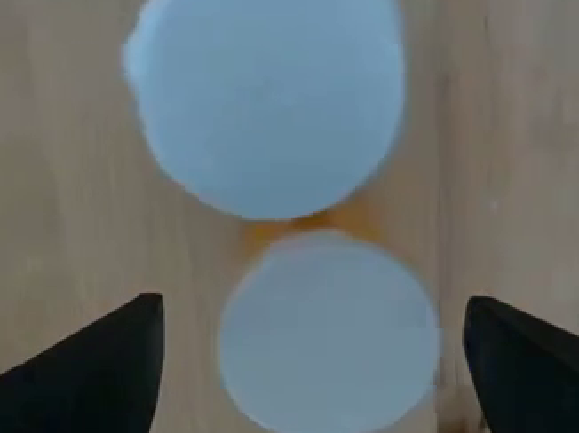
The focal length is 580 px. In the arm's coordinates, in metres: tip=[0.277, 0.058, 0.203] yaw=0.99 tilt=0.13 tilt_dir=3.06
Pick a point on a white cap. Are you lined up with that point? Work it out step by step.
White cap: pixel (263, 50)
Going straight down, the gripper lands at: (326, 321)
Gap right in the image ≈ -0.010 m
Gap up in the image ≈ 0.048 m
Image right, in the arm's axes = (cos(yaw), sin(yaw)) = (cos(0.99), sin(0.99)) = (0.549, 0.836)
Image up, in the arm's axes = (-sin(yaw), cos(yaw)) = (-0.836, 0.549)
Move = gap right * image right + gap up * image up = -0.010 * (0.549, 0.836) + 0.048 * (-0.836, 0.549) = (-0.046, 0.018) m
Target = tip + move = (0.277, 0.058) + (-0.046, 0.018) = (0.231, 0.076) m
Length of the move = sqrt((-0.046)^2 + 0.018^2) = 0.049 m
Lined up (within 0.02 m)? 0.049 >= 0.02, so no
